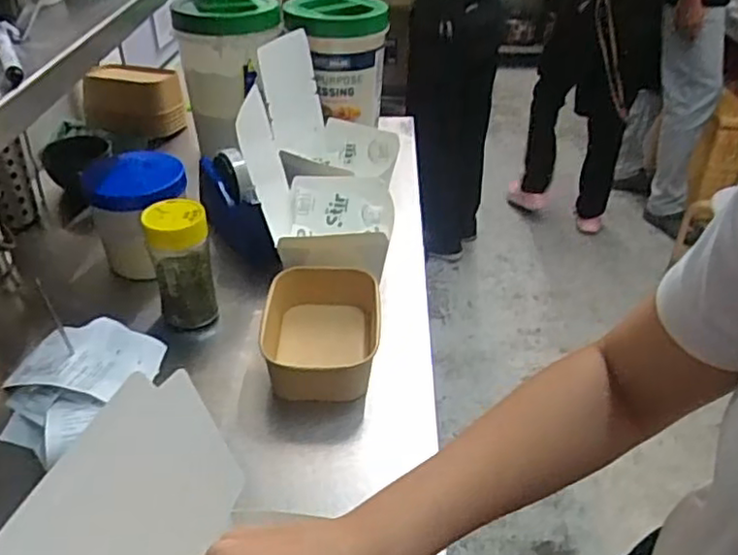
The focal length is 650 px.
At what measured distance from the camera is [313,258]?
74.5 centimetres

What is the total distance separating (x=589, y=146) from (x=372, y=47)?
5.635 ft

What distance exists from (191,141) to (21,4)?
55.9 centimetres

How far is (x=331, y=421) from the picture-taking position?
0.630 meters

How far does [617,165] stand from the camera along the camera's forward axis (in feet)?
7.992

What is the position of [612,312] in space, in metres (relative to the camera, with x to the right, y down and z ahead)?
(0.764, 0.111, 2.047)

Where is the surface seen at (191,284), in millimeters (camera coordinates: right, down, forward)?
(-194, 8, 713)

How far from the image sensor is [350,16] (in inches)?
38.76

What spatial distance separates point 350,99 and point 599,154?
1.688 m

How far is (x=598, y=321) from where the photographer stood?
6.643 feet

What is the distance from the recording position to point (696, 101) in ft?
6.941

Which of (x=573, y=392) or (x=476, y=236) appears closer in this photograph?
(x=573, y=392)

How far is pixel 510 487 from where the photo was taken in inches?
15.26

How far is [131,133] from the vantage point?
112.1 cm

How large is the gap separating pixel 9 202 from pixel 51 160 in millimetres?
127

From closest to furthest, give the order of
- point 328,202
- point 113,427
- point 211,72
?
point 113,427 < point 328,202 < point 211,72

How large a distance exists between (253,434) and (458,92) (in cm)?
169.0

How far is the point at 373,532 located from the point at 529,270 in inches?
74.89

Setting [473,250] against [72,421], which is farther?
[473,250]

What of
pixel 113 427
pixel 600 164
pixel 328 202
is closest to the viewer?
pixel 113 427

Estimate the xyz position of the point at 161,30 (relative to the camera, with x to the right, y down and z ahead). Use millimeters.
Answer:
(-459, -546, 1450)

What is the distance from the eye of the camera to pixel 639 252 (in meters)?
2.132

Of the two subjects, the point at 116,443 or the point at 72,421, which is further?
the point at 72,421
